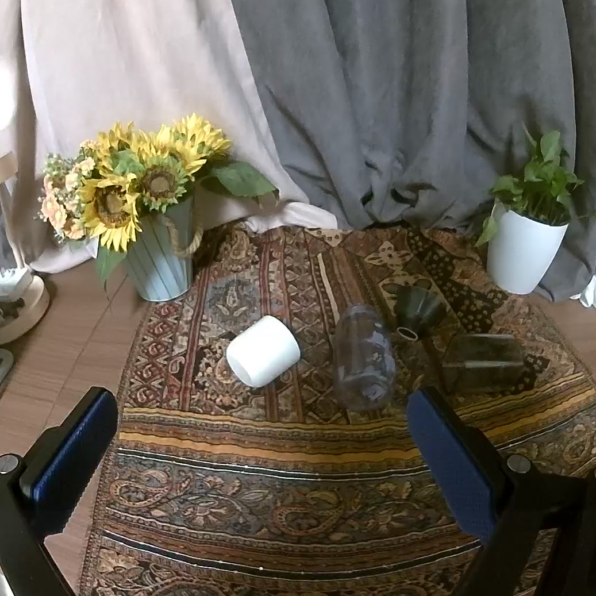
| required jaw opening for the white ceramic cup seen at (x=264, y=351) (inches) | 3.1 |
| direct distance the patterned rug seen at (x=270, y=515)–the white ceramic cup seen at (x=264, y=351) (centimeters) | 17.7 |
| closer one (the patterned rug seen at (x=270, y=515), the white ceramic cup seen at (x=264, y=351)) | patterned rug |
